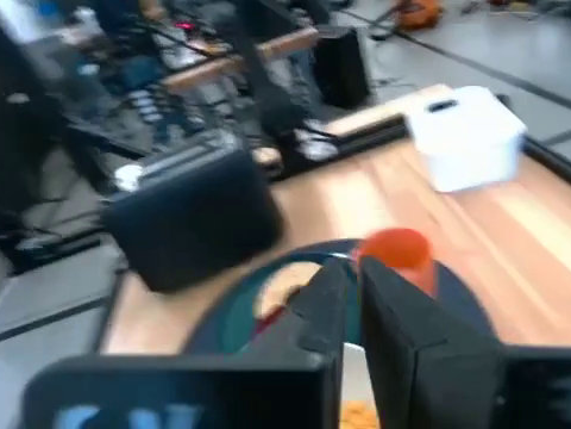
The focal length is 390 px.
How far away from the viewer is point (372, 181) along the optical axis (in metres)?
0.694

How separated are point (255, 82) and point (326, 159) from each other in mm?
203

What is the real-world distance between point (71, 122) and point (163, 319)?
386 mm

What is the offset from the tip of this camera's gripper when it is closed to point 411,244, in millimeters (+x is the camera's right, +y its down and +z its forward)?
(118, 14, 303)

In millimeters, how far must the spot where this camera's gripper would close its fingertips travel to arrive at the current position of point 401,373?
43

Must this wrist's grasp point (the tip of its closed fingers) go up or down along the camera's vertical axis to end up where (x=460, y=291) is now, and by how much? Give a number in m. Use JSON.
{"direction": "down", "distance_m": 0.072}

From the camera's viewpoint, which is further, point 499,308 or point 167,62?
point 167,62

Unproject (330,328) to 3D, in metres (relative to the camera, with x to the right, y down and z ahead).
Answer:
(0.008, 0.020, 0.067)

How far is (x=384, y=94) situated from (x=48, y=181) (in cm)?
366.9

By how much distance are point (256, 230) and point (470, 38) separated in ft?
13.769

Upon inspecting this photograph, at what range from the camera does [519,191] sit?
54.9 cm

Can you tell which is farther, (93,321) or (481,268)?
(93,321)

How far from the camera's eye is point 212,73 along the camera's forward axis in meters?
2.005

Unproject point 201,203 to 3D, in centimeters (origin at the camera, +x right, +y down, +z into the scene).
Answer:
(-11.6, -1.6, 55.3)

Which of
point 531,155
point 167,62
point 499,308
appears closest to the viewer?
point 499,308

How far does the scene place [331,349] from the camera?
0.060m

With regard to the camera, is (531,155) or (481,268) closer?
(481,268)

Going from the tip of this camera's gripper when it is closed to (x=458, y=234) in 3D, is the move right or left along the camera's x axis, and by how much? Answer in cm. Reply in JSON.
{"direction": "right", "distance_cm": 22.3}

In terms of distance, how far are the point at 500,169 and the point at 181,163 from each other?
1.531 feet

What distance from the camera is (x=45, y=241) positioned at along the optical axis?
2.887ft

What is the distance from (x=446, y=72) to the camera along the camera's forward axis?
3.372m

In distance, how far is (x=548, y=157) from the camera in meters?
0.565

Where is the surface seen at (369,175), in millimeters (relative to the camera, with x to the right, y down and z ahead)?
(157, -72, 717)

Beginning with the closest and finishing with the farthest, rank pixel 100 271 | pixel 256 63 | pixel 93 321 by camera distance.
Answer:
pixel 93 321 < pixel 256 63 < pixel 100 271

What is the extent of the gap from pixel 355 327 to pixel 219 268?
0.849ft

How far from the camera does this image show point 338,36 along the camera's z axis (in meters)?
3.014

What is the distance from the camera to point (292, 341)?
0.063 metres
